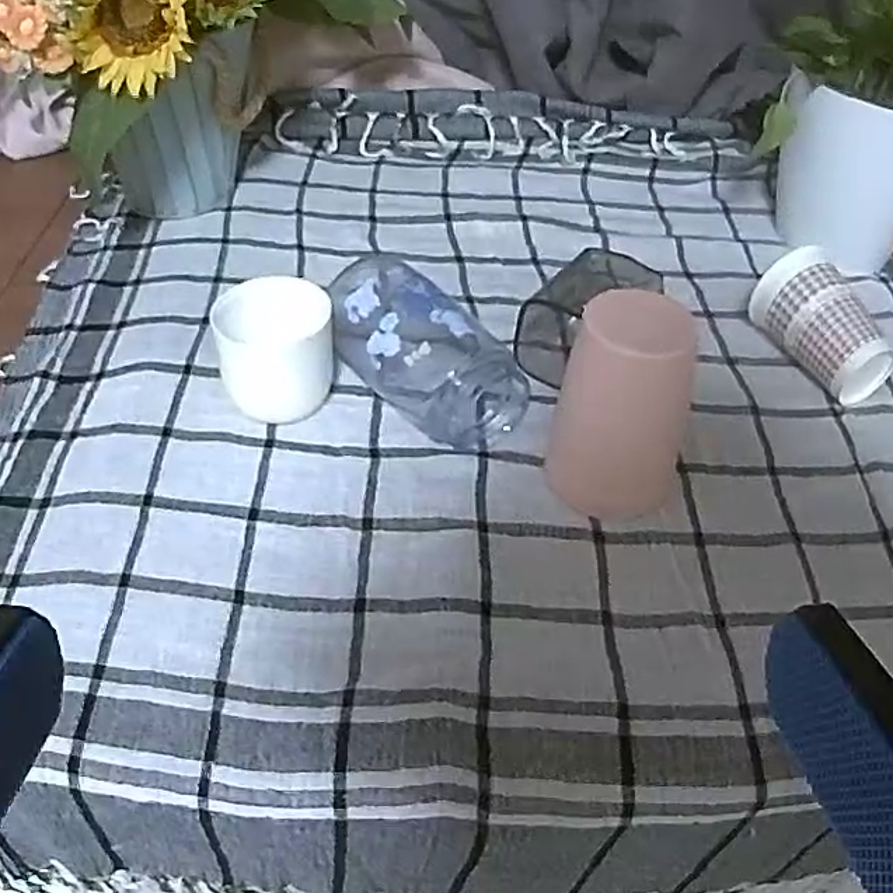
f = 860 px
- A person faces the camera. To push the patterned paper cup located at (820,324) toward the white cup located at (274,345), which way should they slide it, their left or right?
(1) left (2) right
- 2
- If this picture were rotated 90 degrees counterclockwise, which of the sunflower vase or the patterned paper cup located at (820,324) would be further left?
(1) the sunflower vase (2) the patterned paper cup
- 1
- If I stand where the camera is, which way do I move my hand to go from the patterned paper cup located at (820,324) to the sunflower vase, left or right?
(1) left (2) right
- 1
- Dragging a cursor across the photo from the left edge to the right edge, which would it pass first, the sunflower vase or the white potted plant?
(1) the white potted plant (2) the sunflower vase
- 2
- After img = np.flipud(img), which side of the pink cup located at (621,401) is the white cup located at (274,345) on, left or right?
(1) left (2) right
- 1
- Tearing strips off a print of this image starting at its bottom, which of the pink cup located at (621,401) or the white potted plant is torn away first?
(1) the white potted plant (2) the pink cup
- 2
